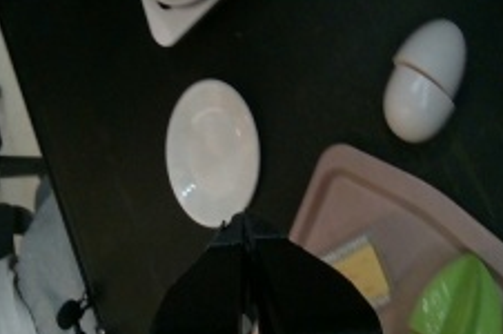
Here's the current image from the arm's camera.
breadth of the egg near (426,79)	0.040 m.
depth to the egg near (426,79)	0.213 m.
